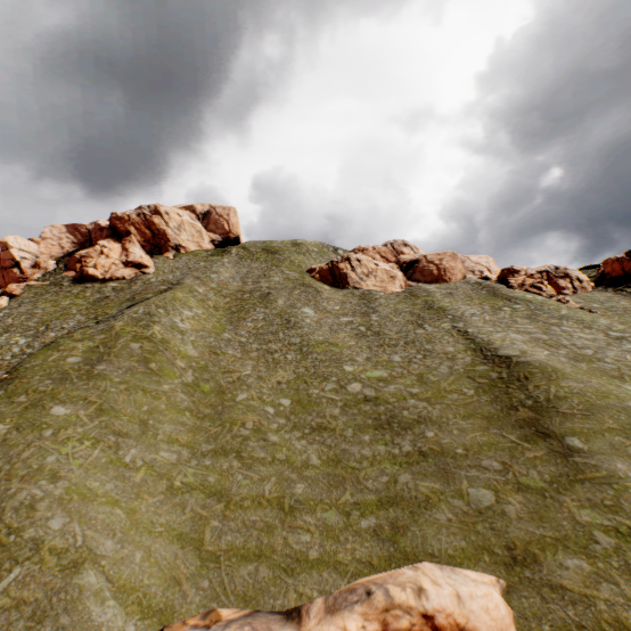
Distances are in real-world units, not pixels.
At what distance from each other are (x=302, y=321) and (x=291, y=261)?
30669 mm

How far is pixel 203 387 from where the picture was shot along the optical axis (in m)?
29.3

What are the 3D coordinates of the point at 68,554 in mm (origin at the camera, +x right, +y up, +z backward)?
(-9290, -8977, -13900)

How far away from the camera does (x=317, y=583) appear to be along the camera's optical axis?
1458cm

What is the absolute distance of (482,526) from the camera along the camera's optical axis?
1609cm

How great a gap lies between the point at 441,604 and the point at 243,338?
30490 millimetres

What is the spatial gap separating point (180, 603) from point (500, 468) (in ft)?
51.6

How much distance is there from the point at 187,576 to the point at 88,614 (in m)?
3.46

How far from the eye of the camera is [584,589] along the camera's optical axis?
12880 millimetres

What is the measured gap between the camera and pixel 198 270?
62649 mm

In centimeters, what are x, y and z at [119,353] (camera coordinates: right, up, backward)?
(-1631, -315, -3026)

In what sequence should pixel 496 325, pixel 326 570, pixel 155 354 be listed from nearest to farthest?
pixel 326 570
pixel 155 354
pixel 496 325

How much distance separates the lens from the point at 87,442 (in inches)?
791

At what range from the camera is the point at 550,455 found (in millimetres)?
19145

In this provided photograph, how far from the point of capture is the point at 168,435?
23018 mm

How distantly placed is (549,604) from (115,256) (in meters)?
70.8

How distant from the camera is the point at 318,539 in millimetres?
16652

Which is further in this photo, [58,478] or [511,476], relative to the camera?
[511,476]

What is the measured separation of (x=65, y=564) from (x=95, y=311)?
43.8m

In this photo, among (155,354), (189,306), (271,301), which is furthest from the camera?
(271,301)

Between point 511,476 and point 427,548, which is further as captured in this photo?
point 511,476

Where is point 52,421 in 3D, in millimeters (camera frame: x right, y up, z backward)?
(-15255, -6174, -21264)

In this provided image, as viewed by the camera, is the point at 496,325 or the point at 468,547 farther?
the point at 496,325
